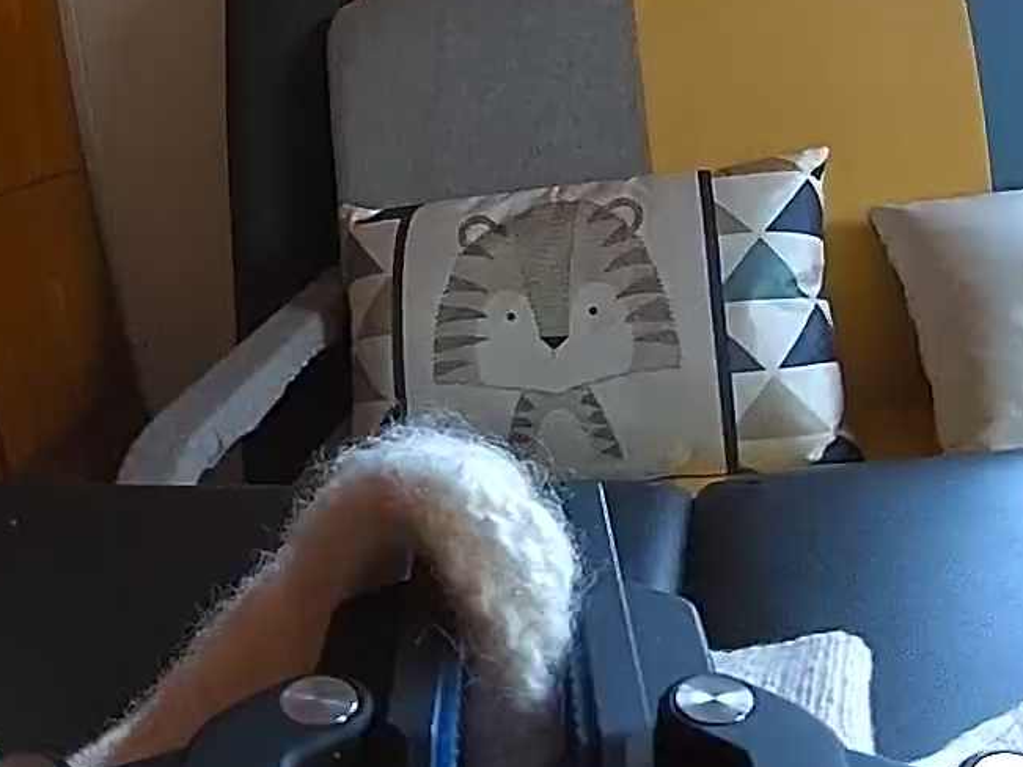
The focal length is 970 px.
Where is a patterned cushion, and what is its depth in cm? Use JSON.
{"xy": [640, 327], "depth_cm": 91.0}
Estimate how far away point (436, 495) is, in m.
0.099
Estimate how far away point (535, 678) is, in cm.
9.0
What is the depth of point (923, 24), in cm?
96.7
